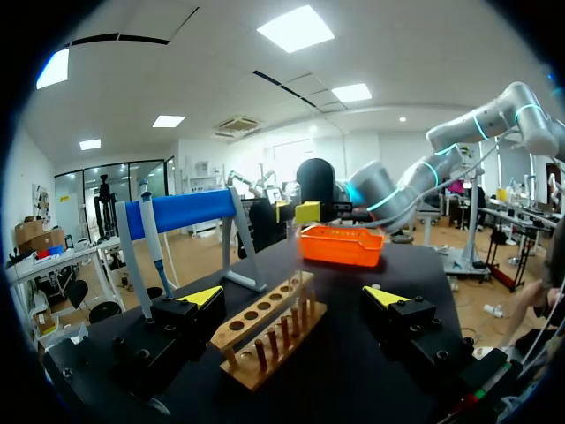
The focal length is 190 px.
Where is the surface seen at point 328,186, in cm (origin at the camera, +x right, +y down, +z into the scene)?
(6.4, -5.9, 31.6)

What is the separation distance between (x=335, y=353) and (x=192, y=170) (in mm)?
5085

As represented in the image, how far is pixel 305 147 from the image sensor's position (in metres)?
5.533

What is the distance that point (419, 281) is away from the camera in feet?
1.369

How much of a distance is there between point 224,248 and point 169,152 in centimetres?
557.8

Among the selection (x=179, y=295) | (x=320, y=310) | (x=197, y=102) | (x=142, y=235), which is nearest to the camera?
(x=142, y=235)

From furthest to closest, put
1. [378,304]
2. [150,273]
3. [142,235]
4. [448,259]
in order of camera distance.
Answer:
[150,273] > [448,259] > [142,235] > [378,304]

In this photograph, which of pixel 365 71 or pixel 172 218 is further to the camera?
pixel 365 71

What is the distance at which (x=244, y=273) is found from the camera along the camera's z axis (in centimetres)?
57.3

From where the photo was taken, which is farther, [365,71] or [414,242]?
[414,242]

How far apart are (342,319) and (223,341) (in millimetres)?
242

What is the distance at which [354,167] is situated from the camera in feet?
16.279

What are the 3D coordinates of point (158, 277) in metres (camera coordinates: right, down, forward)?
(-1.828, 0.776, 2.012)

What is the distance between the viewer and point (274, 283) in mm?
507

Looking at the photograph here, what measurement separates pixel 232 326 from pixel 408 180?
0.532 meters

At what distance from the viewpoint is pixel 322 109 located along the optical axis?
11.266 feet

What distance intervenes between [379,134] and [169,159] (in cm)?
604.0

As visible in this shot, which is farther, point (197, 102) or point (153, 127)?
point (153, 127)

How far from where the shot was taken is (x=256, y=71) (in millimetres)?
1862

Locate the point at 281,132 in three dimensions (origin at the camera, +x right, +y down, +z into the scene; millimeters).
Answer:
(-283, -2361, 4574)

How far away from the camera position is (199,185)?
172.49 inches

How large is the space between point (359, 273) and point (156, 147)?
585.1 cm

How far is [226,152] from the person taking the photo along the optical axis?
16.698 feet
